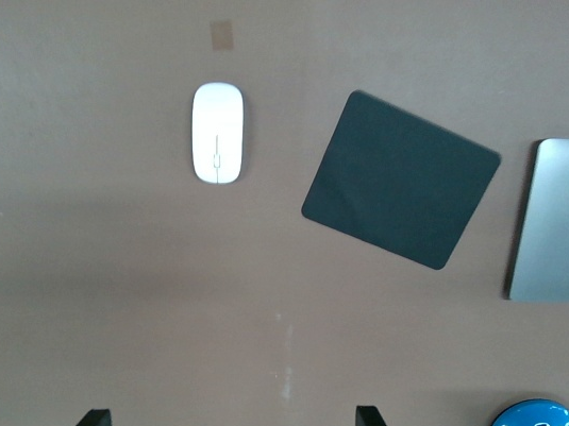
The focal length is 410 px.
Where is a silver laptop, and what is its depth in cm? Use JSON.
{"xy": [557, 257], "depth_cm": 53.3}
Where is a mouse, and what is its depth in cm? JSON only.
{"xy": [217, 103], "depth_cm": 46.7}
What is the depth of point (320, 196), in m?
0.52
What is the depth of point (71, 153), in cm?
49.6
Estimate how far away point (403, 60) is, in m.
0.47
